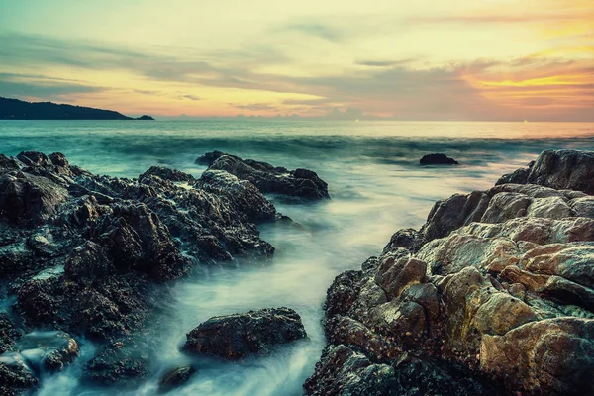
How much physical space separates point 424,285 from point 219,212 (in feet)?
21.3

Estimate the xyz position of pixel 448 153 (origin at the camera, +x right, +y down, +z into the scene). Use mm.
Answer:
(15510, -4496, 43344)

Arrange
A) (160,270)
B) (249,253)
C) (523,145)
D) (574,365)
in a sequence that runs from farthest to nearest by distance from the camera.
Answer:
(523,145), (249,253), (160,270), (574,365)

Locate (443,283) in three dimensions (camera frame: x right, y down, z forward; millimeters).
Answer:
(1809, 1061, 5262)

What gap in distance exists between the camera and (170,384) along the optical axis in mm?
5746

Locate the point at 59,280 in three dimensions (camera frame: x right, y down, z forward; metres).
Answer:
(-3.77, 1.31, 6.75)

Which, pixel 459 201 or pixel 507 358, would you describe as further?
pixel 459 201

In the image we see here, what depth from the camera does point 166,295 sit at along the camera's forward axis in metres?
7.80

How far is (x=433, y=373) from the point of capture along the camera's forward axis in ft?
14.9

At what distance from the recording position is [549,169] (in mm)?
9055

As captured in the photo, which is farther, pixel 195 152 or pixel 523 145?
pixel 523 145

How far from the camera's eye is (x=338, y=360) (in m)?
5.30

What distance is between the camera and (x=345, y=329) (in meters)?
5.93

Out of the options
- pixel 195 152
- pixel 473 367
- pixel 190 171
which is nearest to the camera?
pixel 473 367

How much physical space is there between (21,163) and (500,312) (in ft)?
39.4

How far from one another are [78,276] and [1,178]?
3386mm

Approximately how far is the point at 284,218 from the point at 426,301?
8501 mm

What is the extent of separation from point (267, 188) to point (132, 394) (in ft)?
37.4

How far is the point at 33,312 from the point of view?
6.27 meters

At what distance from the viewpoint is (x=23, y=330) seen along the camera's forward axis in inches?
237

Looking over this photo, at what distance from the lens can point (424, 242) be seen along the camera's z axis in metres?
8.60

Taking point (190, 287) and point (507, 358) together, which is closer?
point (507, 358)

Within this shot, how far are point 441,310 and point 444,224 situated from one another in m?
3.72
